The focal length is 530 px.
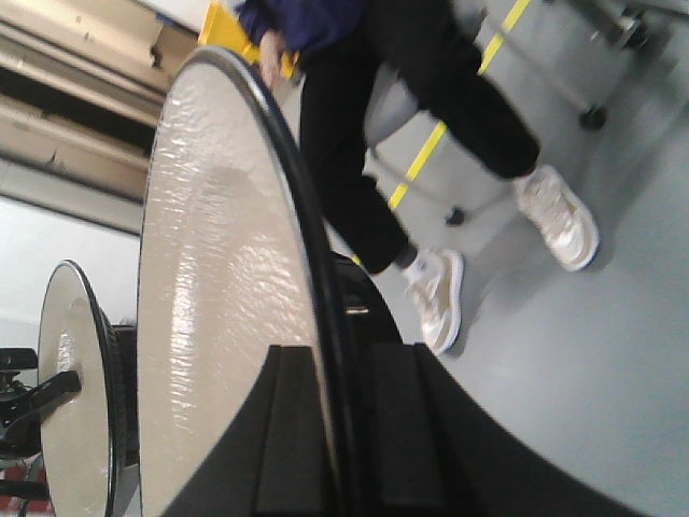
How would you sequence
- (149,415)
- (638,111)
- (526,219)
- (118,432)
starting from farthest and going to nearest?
(526,219) > (638,111) > (118,432) > (149,415)

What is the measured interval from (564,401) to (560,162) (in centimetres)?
56.9

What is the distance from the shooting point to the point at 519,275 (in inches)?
51.82

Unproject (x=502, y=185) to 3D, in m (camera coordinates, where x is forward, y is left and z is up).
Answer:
(1.451, -0.431, 0.146)

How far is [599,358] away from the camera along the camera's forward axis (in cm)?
109.6

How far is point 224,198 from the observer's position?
19.7 centimetres

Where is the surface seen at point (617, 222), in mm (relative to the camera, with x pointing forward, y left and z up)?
(1155, -589, 37)

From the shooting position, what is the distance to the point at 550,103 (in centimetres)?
140.1

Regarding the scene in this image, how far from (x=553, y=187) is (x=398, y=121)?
0.376 meters

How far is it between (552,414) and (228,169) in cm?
113.8

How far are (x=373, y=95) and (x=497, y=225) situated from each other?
19.13 inches

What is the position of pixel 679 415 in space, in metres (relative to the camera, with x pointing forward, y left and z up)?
(0.950, -0.596, -0.312)

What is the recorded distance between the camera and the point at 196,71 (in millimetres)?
175

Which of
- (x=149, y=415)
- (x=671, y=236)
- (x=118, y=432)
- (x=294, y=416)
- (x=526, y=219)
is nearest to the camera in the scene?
(x=294, y=416)

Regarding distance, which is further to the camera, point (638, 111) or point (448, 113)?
point (638, 111)

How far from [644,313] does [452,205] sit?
0.652m

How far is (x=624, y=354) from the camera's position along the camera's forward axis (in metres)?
1.057

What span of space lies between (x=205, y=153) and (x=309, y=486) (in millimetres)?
145

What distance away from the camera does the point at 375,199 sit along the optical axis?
4.301ft

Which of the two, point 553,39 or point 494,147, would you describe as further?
point 553,39

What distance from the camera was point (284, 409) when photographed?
0.092m

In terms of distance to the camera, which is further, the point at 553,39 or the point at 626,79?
the point at 553,39

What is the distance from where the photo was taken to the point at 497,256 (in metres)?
1.388
